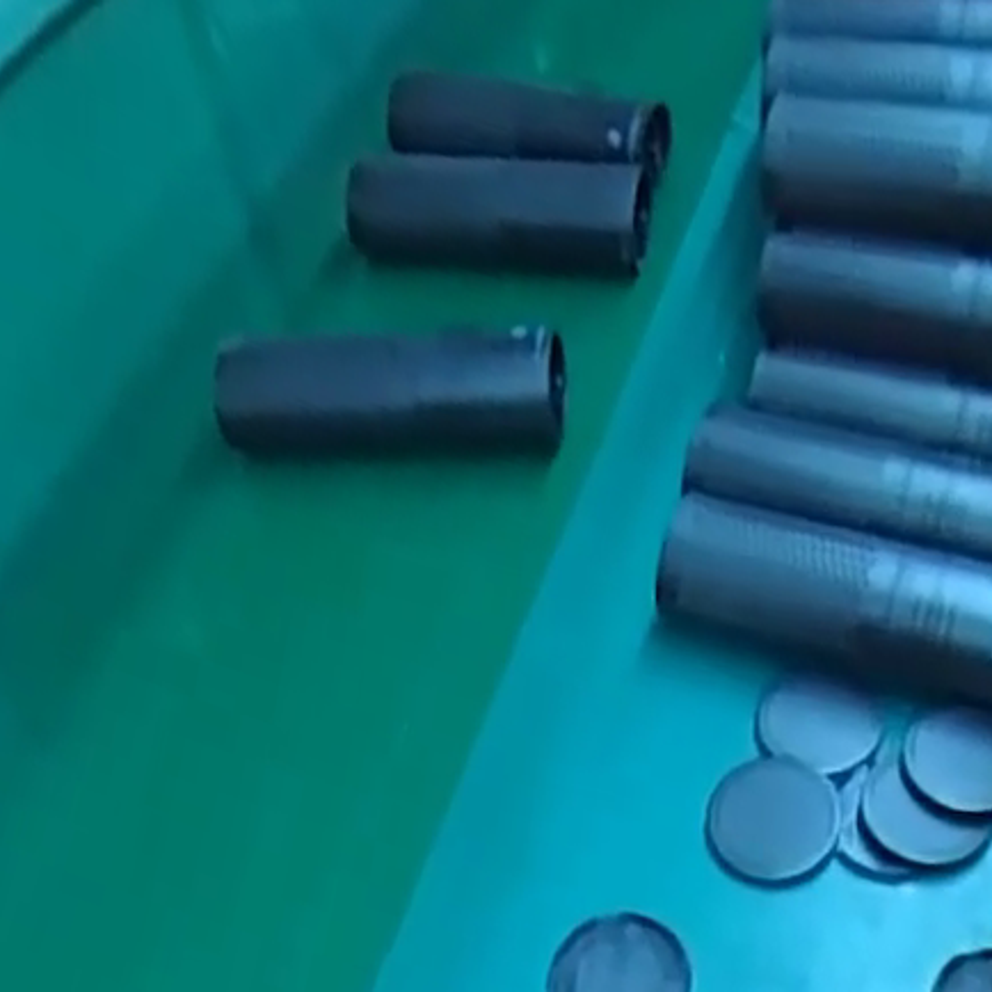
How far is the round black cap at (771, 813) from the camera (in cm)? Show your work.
Opposite edges: (704, 821), (840, 821)
True span ≈ 5.2 cm
Span in pixels = 840 - 704 = 136 px
Focal length ≈ 1510 px
Distance from the camera = focal length · true span / span in pixels = 1510 · 5.2 / 136 = 57.7 cm
